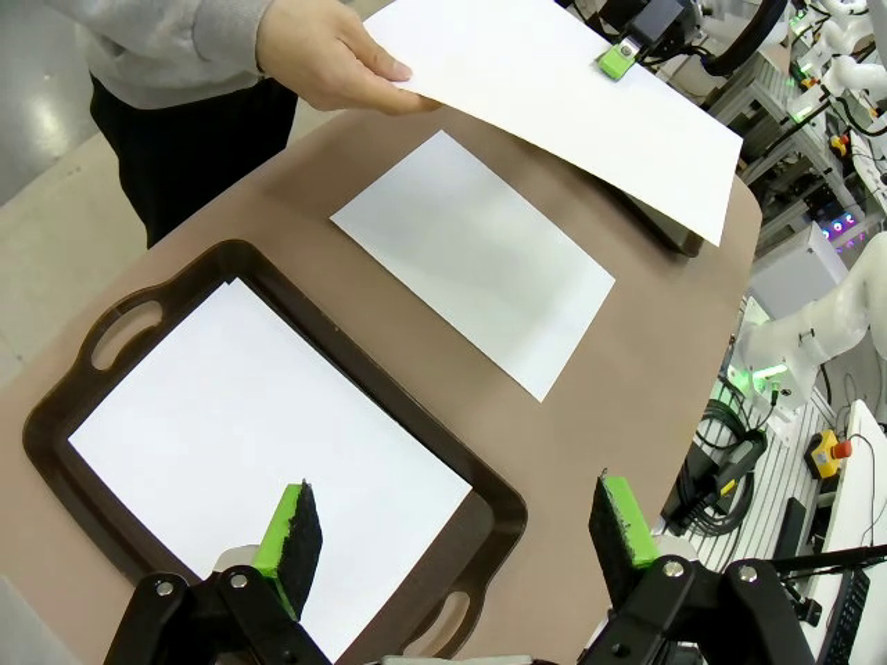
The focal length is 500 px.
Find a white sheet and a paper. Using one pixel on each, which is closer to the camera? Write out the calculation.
White sheet: pixel (236, 412), depth ≈ 40.3 cm
Paper: pixel (448, 227), depth ≈ 55.2 cm
Compare the depths: 40.3 < 55.2
Closer: white sheet
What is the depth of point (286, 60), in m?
0.293
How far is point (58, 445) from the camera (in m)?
0.334
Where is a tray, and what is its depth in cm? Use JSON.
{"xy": [481, 532], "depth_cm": 44.0}
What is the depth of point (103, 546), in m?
0.314
